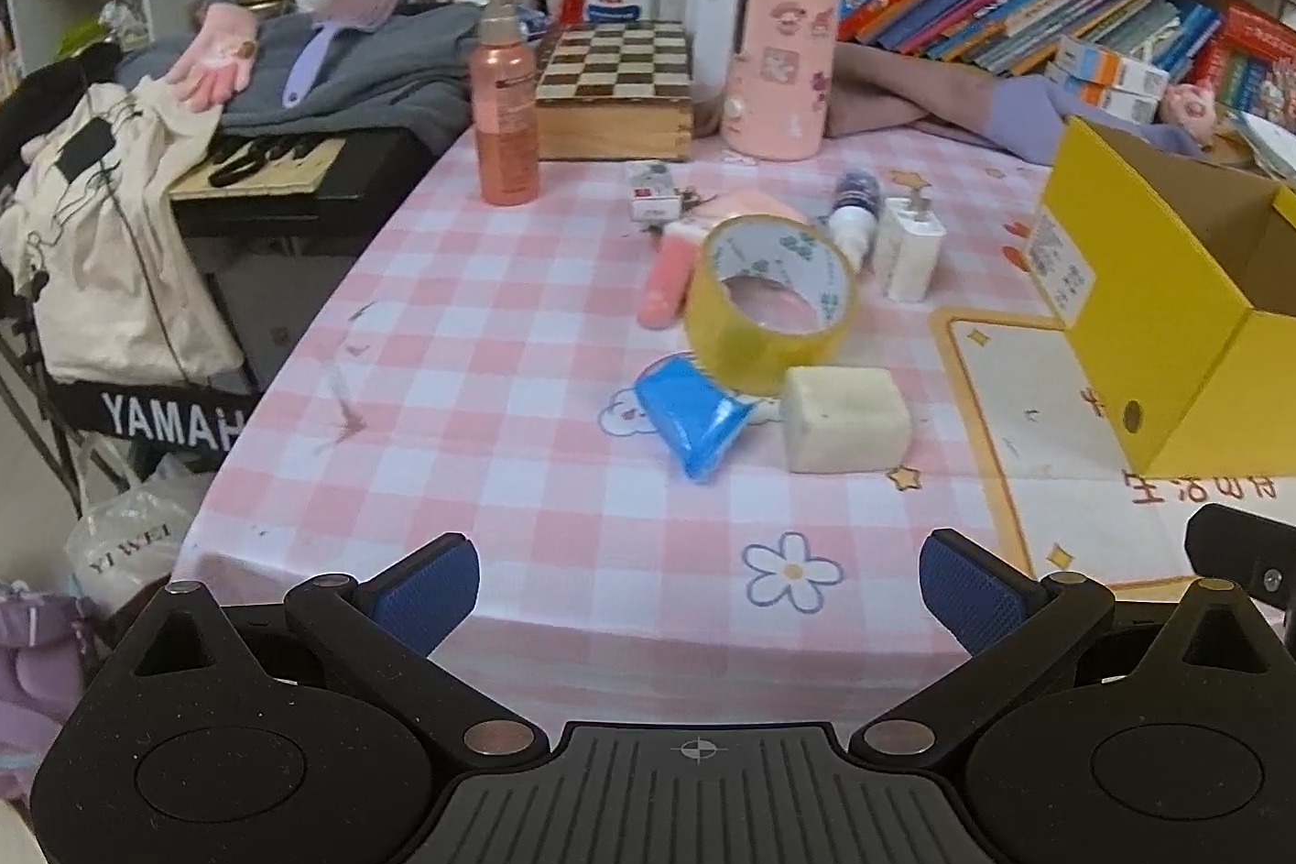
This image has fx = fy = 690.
After a top-bottom mirror of this image, would the white charger plug sit in the left or right half? Right.
Scanning the photo from left to right, which object comes up first: the white charger plug or the blue packet located at (692, 416)? The blue packet.
Suppose the gripper picks items starting from the bottom of the frame and working up. Which of the white charger plug or the blue packet located at (692, 416) does it pick second? The white charger plug.
Splitting the photo down the middle, which half would be wrong to throw away if the small white bottle located at (854, 213) is needed, left or right? Right.
If someone viewed this photo upside down, would the pink spray bottle located at (505, 107) look lower than the white charger plug to them? Yes.
Cutting the photo along a vertical line between the white block located at (844, 421) and the pink spray bottle located at (505, 107), which half, left or right, would the pink spray bottle located at (505, 107) end up in? Left.
